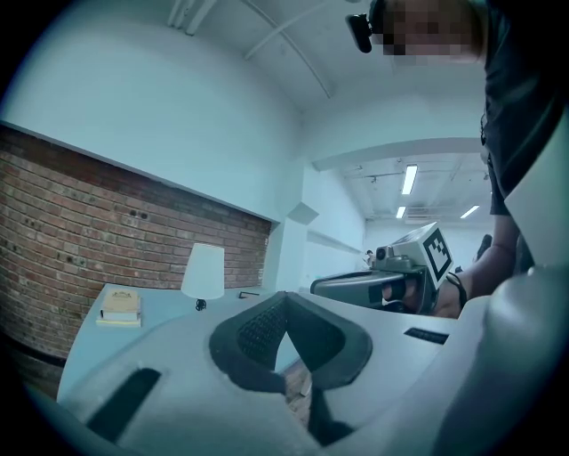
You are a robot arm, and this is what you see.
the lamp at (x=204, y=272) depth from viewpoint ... 0.40 m
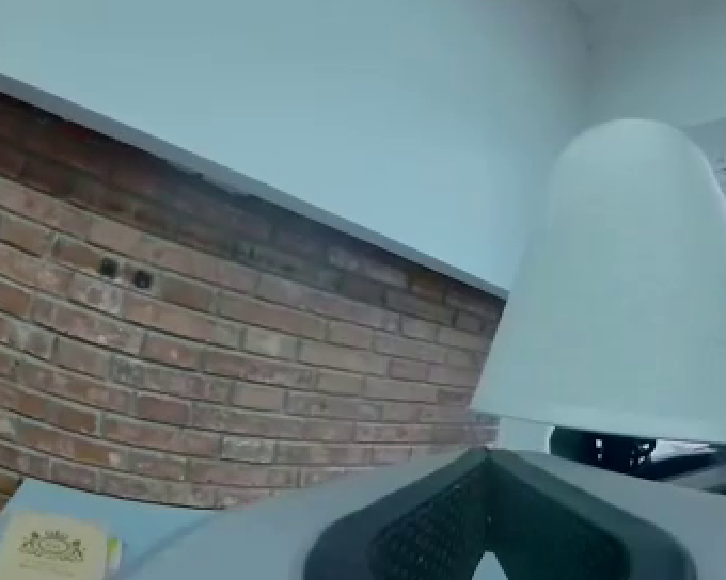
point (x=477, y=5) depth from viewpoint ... 0.87 m
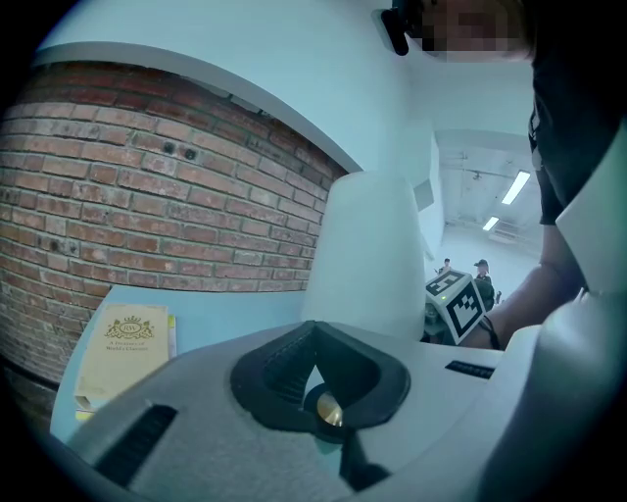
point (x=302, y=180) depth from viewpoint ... 0.61 m
